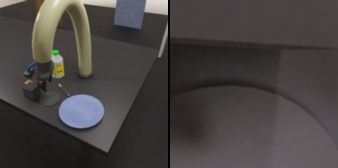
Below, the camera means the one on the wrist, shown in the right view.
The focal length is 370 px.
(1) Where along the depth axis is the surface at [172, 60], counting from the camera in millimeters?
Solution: 125 mm
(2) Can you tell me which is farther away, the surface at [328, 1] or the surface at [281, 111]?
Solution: the surface at [281, 111]
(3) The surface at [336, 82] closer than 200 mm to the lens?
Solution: yes
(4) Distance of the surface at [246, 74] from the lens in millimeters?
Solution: 131 mm
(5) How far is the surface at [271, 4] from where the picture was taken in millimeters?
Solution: 76 mm
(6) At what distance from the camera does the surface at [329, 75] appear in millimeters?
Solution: 138 mm
